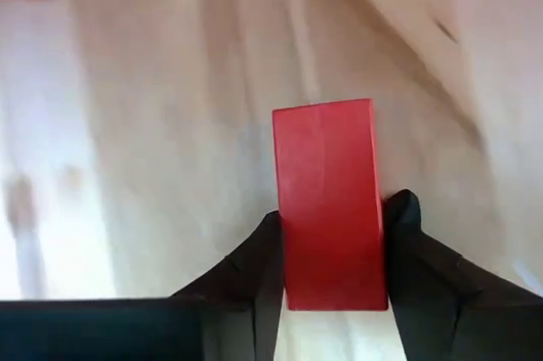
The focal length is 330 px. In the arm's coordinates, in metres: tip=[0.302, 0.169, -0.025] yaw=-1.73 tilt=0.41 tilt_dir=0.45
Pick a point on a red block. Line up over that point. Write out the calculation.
Red block: at (329, 197)
Spot straight below the gripper: (340, 233)
Gap right in the image ≈ 0.000 m
Gap up in the image ≈ 0.014 m
Image right, in the arm's axes = (cos(yaw), sin(yaw)) = (cos(-1.73), sin(-1.73)) = (-0.159, -0.987)
Image up, in the arm's axes = (-sin(yaw), cos(yaw)) = (0.987, -0.159)
Move = gap right × image right + gap up × image up = 0.000 × (-0.159, -0.987) + 0.014 × (0.987, -0.159) = (0.014, -0.002) m
Target = tip + move = (0.302, 0.169) + (0.014, -0.002) = (0.316, 0.167) m
Distance to move = √(0.014² + (-0.002)²) = 0.014 m
Lined up before the move (within 0.02 m)? 0.014 < 0.02, so yes
